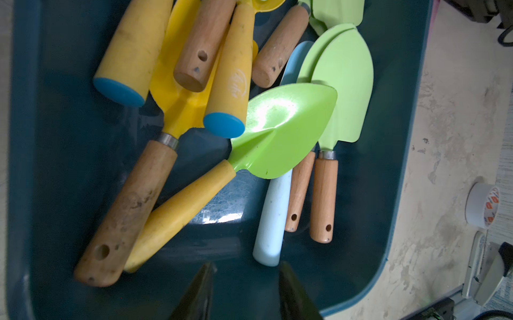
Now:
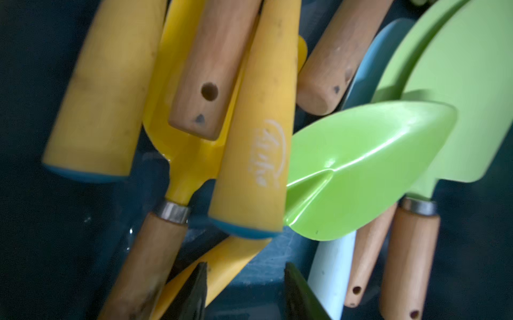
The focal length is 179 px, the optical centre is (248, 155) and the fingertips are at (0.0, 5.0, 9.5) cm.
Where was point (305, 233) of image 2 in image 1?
[259, 174]
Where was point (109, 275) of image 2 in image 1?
[108, 196]
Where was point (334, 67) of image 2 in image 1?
[272, 56]
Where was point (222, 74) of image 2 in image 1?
[209, 48]
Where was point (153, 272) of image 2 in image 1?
[155, 176]
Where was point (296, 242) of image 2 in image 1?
[252, 187]
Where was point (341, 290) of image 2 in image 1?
[283, 212]
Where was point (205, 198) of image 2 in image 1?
[187, 146]
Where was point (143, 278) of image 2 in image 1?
[147, 179]
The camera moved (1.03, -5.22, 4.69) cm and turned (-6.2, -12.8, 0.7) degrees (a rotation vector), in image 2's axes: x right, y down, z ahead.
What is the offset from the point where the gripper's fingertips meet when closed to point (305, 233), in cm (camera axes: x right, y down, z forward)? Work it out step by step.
Same point in image 1: (259, 174)
Lens distortion: small
Corrected for the turn = (259, 174) rotated by (6.2, 12.8, -0.7) degrees = (300, 154)
Shift in y = 154 - 233 = -79 px
Pixels from centre = 154 - 155 = -1 px
Depth = (focal length * move down - pixels from centre * move ahead) / shift = (179 * (-5.22) - (-1) * 4.69) / (-79) = (-934.38 - (-4.69)) / (-79) = -929.69 / (-79) = 11.8 cm
Right of the camera ≈ 3.8 cm
Down from the camera ≈ 4.8 cm
From the fingertips = (right, down, depth) - fingertips = (3.8, 4.8, 11.8) - (0.0, 5.0, 9.5) = (3.8, -0.2, 2.3) cm
Between the fingers? no
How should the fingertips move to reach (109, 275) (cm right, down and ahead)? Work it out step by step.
Same point in image 1: (108, 196)
Lens distortion: small
Corrected for the turn = (108, 196) rotated by (6.2, 12.8, -0.7) degrees = (166, 173)
Shift in y = 173 - 275 = -102 px
Pixels from centre = 173 - 155 = 18 px
Depth = (focal length * move down - pixels from centre * move ahead) / shift = (179 * (-5.22) - 18 * 4.69) / (-102) = (-934.38 - 84.42) / (-102) = -1018.8 / (-102) = 10.0 cm
Right of the camera ≈ -7.7 cm
Down from the camera ≈ 6.3 cm
From the fingertips = (right, down, depth) - fingertips = (-7.7, 6.3, 10.0) - (0.0, 5.0, 9.5) = (-7.7, 1.3, 0.5) cm
Between the fingers? no
